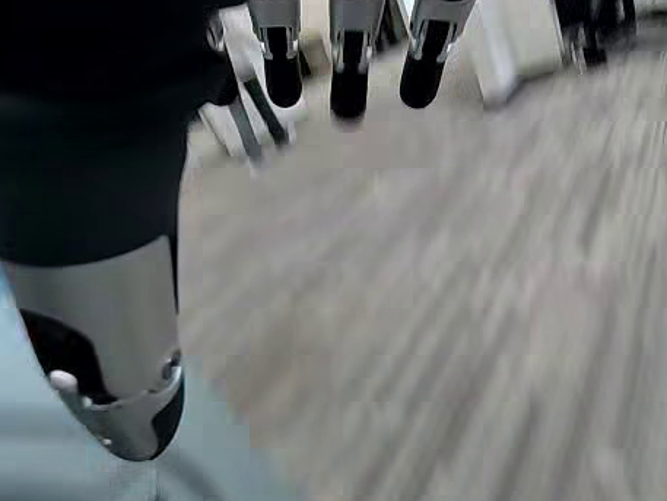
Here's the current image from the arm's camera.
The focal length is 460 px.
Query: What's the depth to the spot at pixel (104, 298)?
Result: 3.0 in
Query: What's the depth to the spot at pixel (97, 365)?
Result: 3.2 in
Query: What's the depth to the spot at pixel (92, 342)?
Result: 3.1 in
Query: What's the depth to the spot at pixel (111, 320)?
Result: 3.1 in
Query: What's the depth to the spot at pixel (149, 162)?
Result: 2.5 in
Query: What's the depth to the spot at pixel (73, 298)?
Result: 2.8 in
